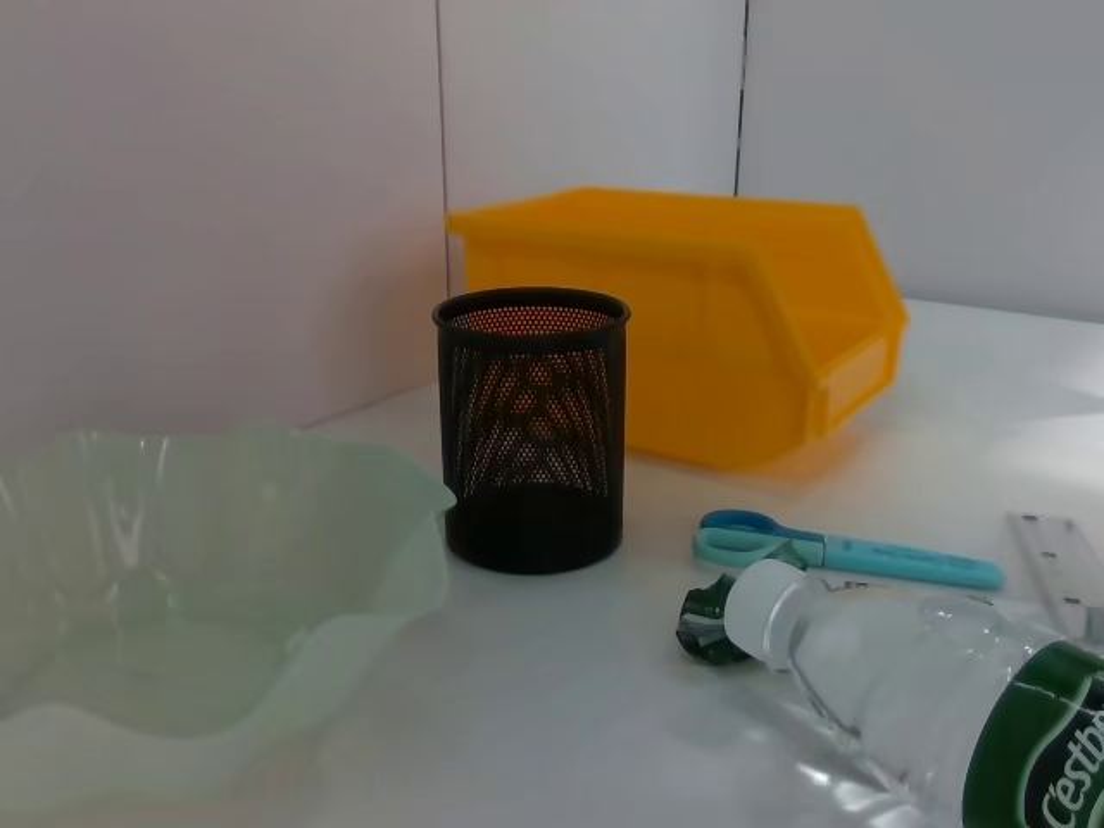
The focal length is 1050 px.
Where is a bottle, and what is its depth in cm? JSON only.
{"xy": [932, 692], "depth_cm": 26.8}
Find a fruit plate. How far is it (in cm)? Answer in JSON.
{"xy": [347, 589], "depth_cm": 41.6}
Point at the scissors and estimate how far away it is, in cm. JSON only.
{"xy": [846, 552], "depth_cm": 43.1}
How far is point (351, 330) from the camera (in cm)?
60.0
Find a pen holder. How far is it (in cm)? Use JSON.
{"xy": [530, 433], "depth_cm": 41.0}
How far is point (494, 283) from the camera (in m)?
0.563
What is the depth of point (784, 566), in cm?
33.7
